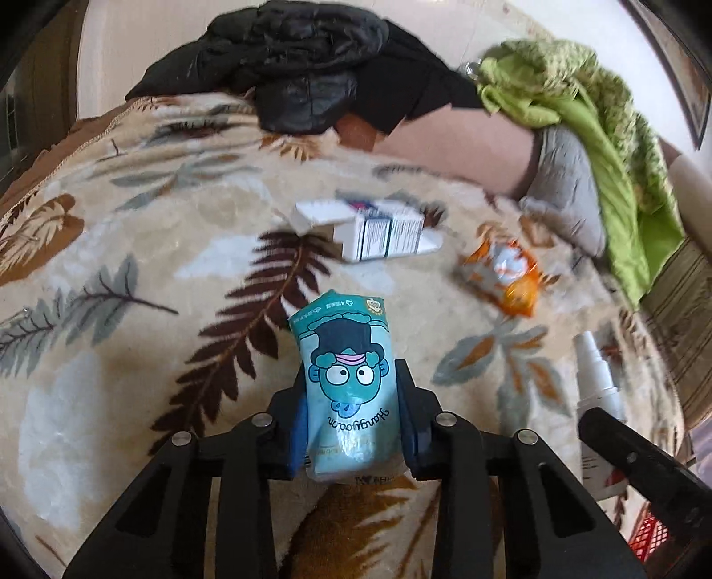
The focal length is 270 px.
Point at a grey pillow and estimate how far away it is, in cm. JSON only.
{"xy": [560, 177], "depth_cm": 43.8}
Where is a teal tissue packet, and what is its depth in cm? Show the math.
Location: (342, 329)
Endpoints: (305, 389), (396, 378)
Apparent size = sqrt((396 - 305)^2 + (389 - 378)^2) = 92 px
Physical size: about 3.5 cm
Depth = focal length * physical size / apparent size = 270 * 3.5 / 92 = 10.3 cm
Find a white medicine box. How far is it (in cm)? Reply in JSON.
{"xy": [378, 232], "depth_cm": 20.9}
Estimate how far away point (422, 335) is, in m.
0.190
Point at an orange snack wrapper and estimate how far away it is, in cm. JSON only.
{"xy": [507, 280], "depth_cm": 20.5}
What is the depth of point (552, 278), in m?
0.327
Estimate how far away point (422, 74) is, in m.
0.410
